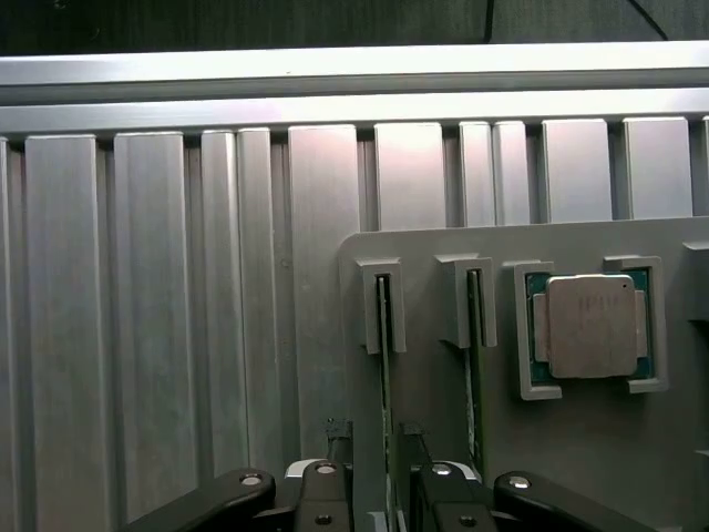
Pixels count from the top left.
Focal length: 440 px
**Looking at this photo, what's the depth of the spot at pixel [408, 167]? [inches]**
7.9

**Distance from the grey holder @ [432, 249] to the spot at pixel [90, 287]? [inches]**
6.1

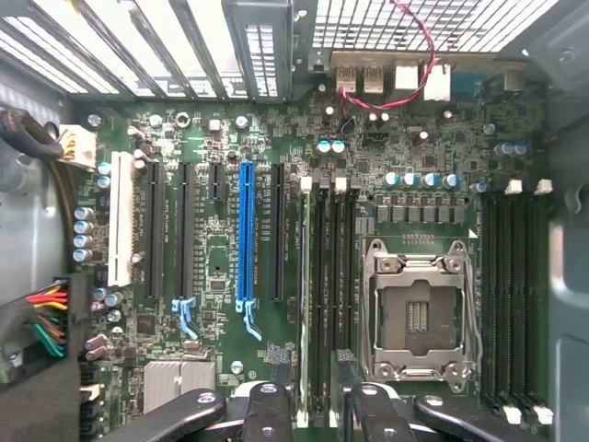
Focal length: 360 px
**Looking at this photo, what's the depth of the processor socket @ [420, 308]? [inches]**
9.6

**Distance from the processor socket @ [420, 308] to the motherboard @ [221, 146]? [inches]**
6.8

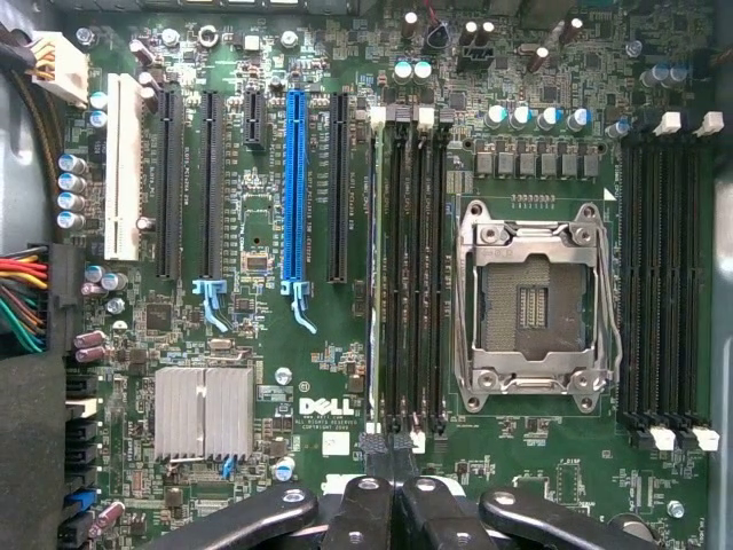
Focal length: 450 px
**Looking at this photo, what's the depth of the spot at pixel [501, 309]? [inches]**
8.6

**Distance from the ram @ [375, 285] to the spot at pixel [470, 60]? [inches]**
4.6

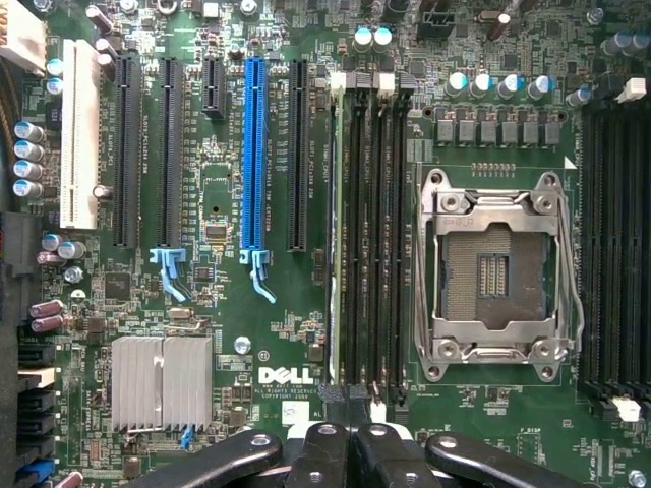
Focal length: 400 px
**Looking at this photo, what's the depth of the spot at pixel [589, 172]? [inches]**
7.6

**Distance from the motherboard @ [274, 346] to the CPU socket @ [496, 275]? [inches]**
4.5

